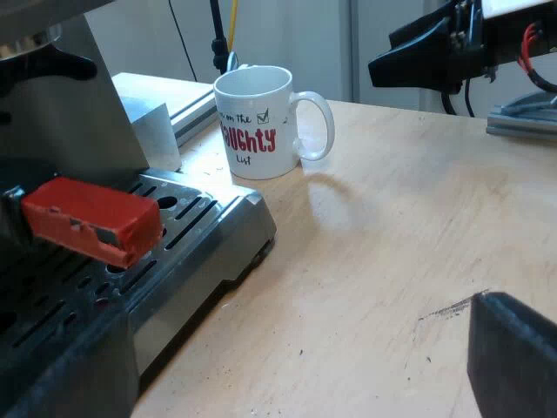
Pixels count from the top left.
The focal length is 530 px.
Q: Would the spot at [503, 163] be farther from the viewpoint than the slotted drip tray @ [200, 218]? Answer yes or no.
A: Yes
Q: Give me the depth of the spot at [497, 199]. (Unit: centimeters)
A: Estimated at 49 cm.
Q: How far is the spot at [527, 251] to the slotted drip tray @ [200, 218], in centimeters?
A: Looks like 26 cm.
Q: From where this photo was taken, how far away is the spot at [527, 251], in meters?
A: 0.43 m.
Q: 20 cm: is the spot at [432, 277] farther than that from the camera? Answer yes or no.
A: Yes
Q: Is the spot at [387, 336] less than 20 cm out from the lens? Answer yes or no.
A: No
